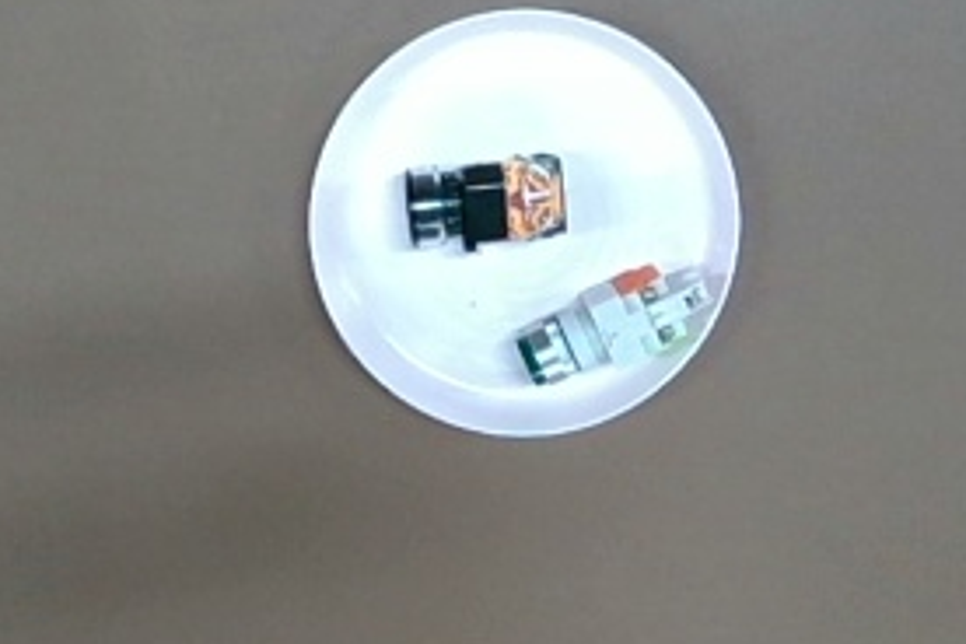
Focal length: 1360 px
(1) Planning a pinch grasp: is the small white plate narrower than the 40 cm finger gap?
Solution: yes
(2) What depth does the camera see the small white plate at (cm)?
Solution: 59.4 cm from the camera.
